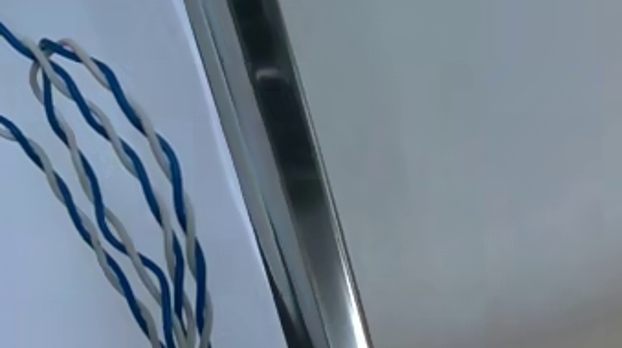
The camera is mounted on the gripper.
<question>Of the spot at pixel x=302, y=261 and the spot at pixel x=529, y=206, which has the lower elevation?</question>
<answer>the spot at pixel x=529, y=206</answer>
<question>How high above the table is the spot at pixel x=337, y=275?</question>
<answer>approximately 30 mm</answer>
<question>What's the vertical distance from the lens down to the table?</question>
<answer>approximately 210 mm</answer>
